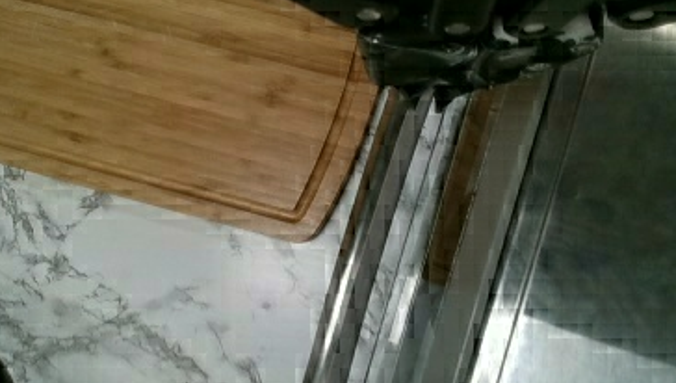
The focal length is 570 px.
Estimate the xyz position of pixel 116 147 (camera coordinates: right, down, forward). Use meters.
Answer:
(-0.178, -0.035, 0.457)

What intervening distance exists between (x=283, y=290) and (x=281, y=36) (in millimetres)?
202

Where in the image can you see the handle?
(366, 285)

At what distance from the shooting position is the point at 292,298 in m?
0.456

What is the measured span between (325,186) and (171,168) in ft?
0.406

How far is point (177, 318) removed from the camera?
462 millimetres

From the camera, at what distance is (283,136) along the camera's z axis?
44.7cm

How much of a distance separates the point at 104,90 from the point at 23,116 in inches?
2.85

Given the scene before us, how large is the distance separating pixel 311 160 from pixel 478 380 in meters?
0.240

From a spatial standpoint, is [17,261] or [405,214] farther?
[17,261]

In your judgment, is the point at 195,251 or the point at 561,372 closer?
the point at 561,372

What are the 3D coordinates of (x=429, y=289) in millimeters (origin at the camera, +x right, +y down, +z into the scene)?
(64, 68, 399)

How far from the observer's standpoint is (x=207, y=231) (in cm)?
46.6

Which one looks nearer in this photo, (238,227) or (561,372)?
(561,372)

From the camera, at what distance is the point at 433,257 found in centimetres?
40.2

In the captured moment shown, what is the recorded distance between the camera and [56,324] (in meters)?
0.471

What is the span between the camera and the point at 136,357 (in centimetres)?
46.2

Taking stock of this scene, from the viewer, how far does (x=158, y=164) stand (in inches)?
17.85
